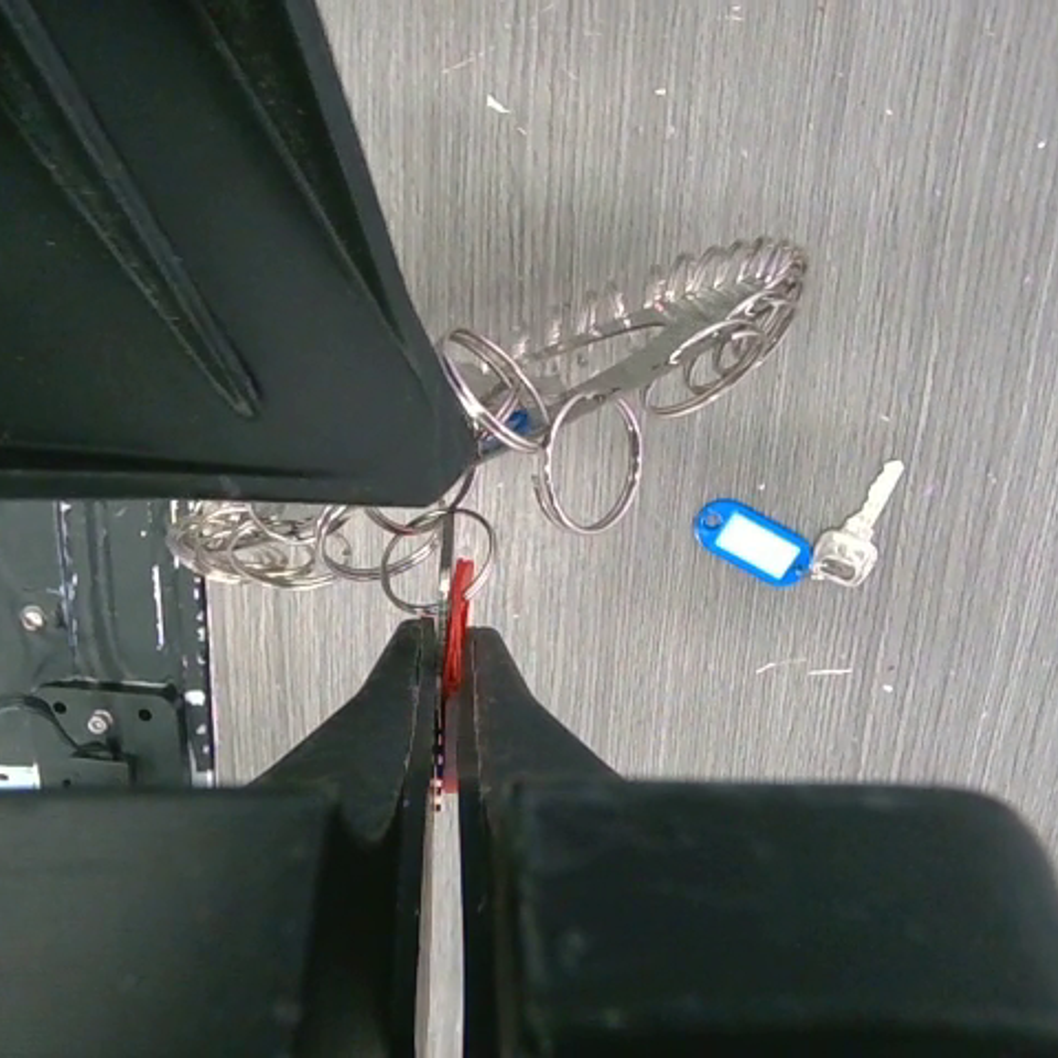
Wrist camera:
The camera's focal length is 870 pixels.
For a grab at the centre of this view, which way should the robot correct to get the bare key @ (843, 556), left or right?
Right
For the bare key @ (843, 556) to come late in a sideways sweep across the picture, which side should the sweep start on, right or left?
Left
